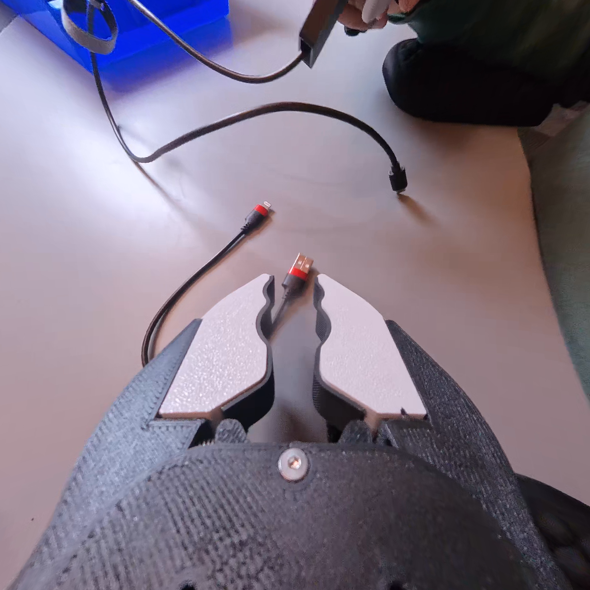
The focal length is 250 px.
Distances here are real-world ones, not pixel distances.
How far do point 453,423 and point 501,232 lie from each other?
0.224 meters

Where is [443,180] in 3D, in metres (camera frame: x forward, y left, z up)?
(0.232, -0.139, 0.107)

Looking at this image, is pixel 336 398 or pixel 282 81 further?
pixel 282 81

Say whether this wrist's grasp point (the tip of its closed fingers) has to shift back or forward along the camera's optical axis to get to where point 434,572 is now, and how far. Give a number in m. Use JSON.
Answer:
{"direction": "back", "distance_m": 0.106}

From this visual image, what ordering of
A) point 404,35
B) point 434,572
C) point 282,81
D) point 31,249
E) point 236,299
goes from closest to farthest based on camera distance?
1. point 434,572
2. point 236,299
3. point 31,249
4. point 282,81
5. point 404,35

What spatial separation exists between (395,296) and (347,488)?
0.511ft

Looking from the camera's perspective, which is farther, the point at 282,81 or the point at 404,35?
the point at 404,35

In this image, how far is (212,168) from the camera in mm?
217

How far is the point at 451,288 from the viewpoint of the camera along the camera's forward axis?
0.190 metres

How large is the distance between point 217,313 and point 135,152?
0.687 feet

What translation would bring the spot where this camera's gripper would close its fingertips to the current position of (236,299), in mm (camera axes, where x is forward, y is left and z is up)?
(-39, 25, -11)

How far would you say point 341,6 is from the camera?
13.7 cm

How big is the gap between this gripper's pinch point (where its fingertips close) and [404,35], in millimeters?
406

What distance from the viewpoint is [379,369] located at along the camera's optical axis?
75 millimetres

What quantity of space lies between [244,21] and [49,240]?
35.1 centimetres

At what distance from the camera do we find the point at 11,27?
0.270 meters

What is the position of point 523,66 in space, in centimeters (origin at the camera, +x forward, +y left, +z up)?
(26.5, -24.4, 24.4)

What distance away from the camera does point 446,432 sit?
0.059 metres

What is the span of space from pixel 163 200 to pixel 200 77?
167mm

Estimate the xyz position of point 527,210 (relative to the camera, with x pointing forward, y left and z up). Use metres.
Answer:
(0.226, -0.212, 0.077)

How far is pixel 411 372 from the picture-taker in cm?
7.4

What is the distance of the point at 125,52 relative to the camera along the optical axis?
0.257m

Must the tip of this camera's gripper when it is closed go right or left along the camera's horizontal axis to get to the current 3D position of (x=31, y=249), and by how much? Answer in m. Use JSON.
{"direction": "left", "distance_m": 0.186}

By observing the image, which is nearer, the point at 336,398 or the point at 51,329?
the point at 336,398

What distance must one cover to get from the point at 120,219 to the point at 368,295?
7.77 inches

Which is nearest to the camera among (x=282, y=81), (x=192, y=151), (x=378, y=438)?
(x=378, y=438)

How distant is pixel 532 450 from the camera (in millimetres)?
152
